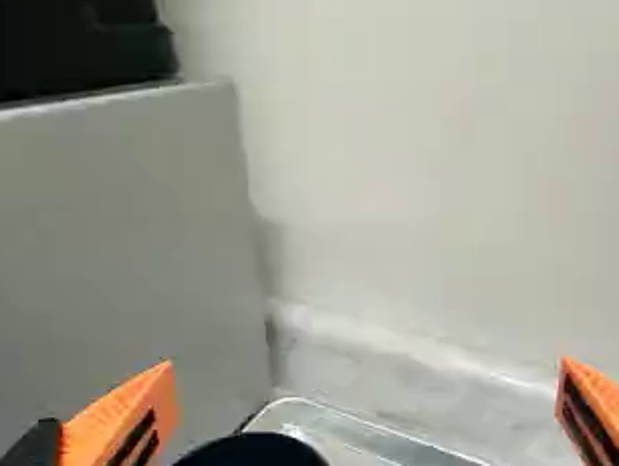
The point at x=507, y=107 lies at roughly 335 millimeters from the camera.
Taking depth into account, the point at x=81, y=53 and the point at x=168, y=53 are 72 millimeters apart.
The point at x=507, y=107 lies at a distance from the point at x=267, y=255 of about 278 millimeters.
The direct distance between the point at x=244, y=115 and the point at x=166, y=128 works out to 149 millimeters.
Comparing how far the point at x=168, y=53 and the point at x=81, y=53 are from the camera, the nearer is the point at x=81, y=53.
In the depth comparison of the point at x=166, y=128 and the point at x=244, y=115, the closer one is the point at x=166, y=128.
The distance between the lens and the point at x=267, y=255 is 511 millimeters.
